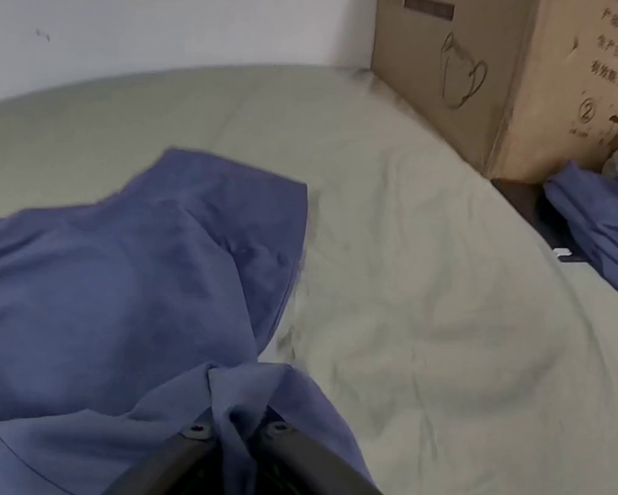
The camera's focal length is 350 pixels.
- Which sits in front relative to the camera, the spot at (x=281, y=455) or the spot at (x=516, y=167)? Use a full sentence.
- Depth-wise, of the spot at (x=281, y=455) and the spot at (x=516, y=167), the nearer is the spot at (x=281, y=455).
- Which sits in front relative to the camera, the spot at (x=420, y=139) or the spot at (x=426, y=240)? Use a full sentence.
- Depth-wise, of the spot at (x=420, y=139) and the spot at (x=426, y=240), the nearer is the spot at (x=426, y=240).
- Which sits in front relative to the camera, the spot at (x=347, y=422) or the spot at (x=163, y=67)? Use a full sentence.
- Depth-wise, of the spot at (x=347, y=422) and the spot at (x=163, y=67), the nearer is the spot at (x=347, y=422).
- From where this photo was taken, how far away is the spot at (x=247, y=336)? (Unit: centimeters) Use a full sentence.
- The estimated depth of the spot at (x=247, y=336) from the camera is 21.9 cm.
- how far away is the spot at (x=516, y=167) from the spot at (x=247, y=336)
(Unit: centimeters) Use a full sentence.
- The spot at (x=247, y=336) and the spot at (x=516, y=167) are 46.1 cm apart.
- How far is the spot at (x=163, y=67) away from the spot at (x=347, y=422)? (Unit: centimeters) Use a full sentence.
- The spot at (x=163, y=67) and the spot at (x=347, y=422) sit about 95.7 cm from each other.
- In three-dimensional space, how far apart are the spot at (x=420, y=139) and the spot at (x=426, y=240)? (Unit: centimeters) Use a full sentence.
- Measured point to point, the spot at (x=420, y=139) and the spot at (x=426, y=240) are 26.7 cm apart.
